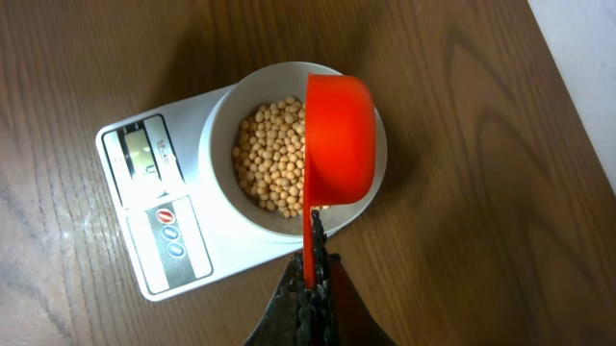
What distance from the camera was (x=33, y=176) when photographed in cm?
26.5

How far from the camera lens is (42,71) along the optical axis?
275 mm

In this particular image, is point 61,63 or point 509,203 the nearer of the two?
point 61,63

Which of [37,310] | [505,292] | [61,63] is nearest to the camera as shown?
[37,310]

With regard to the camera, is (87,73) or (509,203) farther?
(509,203)

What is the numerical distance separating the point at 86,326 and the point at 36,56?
240 millimetres

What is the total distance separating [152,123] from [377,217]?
0.710 ft

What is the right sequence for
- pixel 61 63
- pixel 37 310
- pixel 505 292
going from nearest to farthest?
pixel 37 310
pixel 61 63
pixel 505 292

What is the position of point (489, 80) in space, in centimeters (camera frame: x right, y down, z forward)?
(19.5, -9.6, 32.7)

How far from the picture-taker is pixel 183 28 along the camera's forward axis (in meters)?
0.294

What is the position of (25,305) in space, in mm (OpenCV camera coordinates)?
(-228, 110, 253)

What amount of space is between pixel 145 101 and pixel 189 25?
0.275ft

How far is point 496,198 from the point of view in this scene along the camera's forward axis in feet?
1.024

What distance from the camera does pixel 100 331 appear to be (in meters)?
0.257

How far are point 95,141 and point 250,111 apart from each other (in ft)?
0.451

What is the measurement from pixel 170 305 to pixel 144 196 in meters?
0.096

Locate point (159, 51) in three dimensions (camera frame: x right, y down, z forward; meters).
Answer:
(-0.136, -0.112, 0.289)

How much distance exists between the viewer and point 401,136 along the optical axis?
30.7 cm

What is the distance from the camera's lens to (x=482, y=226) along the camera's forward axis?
307mm

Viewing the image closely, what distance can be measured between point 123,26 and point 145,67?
45 millimetres

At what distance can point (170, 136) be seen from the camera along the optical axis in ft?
0.853

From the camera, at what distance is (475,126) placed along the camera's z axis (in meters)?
0.318
